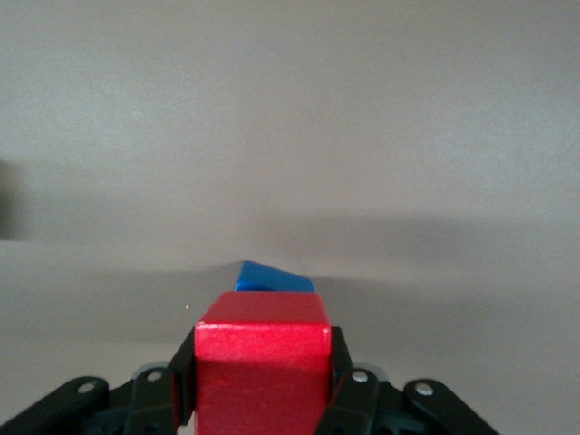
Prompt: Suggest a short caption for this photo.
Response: Red block in a gripper, blue piece behind

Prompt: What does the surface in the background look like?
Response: Plain, smooth and grey

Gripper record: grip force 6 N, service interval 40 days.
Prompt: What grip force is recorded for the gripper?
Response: The gripper's recorded grip force is 6 N.

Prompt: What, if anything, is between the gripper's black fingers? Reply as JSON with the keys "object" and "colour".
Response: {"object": "block", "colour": "red"}

Prompt: Could you estimate how far the small deep-red matte cube seen at [261, 362] is from the camera? Answer in a sentence.
Response: The distance between the lens and the small deep-red matte cube seen at [261, 362] is 136 mm.

